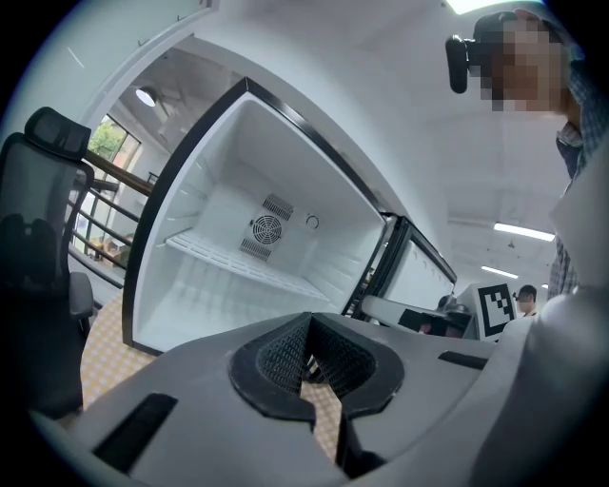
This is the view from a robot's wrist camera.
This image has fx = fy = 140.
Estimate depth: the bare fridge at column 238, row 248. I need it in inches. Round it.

approx. 15 inches

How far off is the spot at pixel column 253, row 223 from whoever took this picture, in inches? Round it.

approx. 15 inches

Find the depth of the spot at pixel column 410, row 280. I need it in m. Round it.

approx. 0.31 meters

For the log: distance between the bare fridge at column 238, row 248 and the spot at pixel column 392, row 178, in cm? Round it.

approx. 178 centimeters

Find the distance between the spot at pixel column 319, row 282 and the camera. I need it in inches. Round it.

approx. 16 inches

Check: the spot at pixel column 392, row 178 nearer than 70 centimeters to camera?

no

